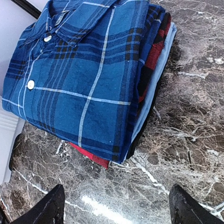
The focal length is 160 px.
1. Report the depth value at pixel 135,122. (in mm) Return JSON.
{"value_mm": 187}
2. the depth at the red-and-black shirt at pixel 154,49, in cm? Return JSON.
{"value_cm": 18.3}
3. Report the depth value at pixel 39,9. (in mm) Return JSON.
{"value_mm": 547}
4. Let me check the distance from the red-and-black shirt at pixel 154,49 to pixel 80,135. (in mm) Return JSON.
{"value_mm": 134}
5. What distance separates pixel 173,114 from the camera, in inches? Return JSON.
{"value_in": 8.2}
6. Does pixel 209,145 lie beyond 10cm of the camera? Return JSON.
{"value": true}
